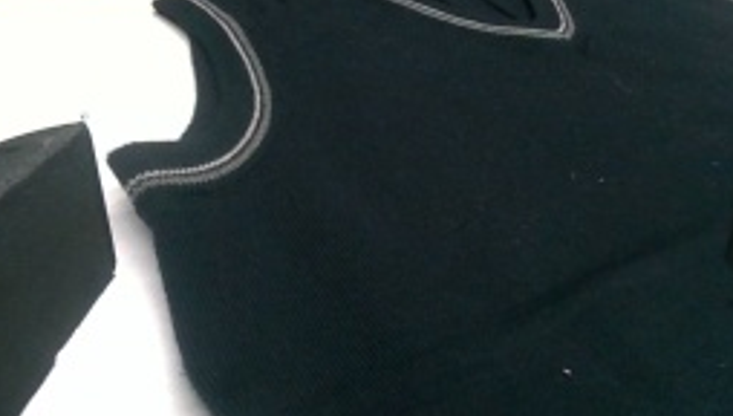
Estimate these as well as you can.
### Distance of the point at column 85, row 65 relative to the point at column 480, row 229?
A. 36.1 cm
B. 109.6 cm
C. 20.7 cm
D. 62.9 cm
C.

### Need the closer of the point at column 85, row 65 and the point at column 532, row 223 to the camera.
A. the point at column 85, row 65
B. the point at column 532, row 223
B.

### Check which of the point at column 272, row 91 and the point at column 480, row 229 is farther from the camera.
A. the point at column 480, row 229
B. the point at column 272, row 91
B.

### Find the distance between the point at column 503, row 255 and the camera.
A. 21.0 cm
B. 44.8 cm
A.

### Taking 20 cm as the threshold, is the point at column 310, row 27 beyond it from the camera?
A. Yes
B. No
A.

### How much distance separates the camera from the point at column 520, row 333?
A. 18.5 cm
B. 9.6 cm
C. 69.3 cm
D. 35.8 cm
A.

